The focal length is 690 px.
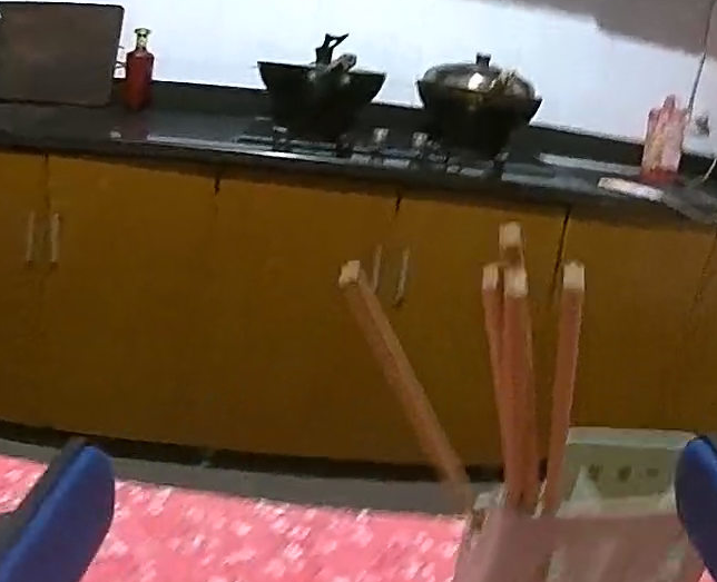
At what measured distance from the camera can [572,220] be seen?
1455 mm

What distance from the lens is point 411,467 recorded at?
1705 mm

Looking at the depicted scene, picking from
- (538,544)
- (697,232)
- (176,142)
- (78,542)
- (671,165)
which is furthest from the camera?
(671,165)

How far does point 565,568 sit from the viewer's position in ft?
0.956

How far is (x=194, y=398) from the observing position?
152.5 centimetres

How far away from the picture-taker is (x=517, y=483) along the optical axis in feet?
0.877

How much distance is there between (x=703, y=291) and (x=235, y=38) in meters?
1.420

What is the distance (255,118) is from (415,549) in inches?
60.54

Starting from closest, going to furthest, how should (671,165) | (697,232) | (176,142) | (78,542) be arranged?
1. (78,542)
2. (176,142)
3. (697,232)
4. (671,165)

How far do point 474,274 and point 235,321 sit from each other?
1.737ft

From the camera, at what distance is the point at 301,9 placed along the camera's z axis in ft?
5.914

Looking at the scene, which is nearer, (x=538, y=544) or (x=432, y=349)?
(x=538, y=544)

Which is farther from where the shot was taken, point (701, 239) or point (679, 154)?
point (679, 154)

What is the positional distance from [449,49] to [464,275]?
763 millimetres

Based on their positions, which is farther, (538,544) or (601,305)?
(601,305)

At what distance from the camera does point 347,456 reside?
1607 mm

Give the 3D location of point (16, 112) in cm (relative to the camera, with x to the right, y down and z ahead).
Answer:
(-88.9, -44.6, 156.7)

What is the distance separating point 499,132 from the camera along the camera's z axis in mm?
1638

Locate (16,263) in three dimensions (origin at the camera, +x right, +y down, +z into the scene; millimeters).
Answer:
(-763, -54, 1389)

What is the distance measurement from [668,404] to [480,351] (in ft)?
1.822

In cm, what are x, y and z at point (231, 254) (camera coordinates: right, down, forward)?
(-26.8, -7.6, 142.2)

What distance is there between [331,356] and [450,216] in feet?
1.323

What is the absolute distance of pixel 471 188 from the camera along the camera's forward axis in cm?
142.0
